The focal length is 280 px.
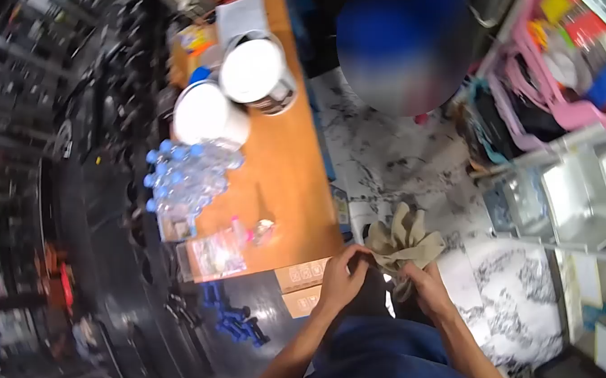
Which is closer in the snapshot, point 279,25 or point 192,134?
point 192,134

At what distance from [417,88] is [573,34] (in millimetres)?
1283

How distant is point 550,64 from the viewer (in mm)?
401

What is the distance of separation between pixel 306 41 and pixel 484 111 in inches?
52.52

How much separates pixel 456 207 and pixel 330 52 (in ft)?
4.472

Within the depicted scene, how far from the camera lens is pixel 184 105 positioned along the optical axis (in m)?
0.813

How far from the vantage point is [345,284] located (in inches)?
19.69

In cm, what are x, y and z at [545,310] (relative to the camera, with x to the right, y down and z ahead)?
(161.1, 88.1, 121.7)

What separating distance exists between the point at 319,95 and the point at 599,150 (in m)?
1.595

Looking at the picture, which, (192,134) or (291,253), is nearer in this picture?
(192,134)

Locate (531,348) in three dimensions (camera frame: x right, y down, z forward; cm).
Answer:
(156.3, 120.0, 123.4)

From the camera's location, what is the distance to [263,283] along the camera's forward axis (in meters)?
1.851

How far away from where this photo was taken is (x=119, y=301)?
7.913 feet

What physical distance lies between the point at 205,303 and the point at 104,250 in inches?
59.97

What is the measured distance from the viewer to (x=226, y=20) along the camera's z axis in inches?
42.69

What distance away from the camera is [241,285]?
6.138 ft

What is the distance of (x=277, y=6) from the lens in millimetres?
1024

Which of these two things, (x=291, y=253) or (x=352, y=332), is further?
(x=291, y=253)

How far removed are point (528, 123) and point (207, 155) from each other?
1055 mm

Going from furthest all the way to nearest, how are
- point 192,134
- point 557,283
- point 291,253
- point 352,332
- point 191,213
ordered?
point 557,283, point 191,213, point 291,253, point 192,134, point 352,332

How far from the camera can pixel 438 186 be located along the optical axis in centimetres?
149.2

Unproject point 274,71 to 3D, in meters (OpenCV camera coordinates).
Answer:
(-0.090, -0.329, 0.733)

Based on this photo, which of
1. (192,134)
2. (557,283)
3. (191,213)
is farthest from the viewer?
(557,283)
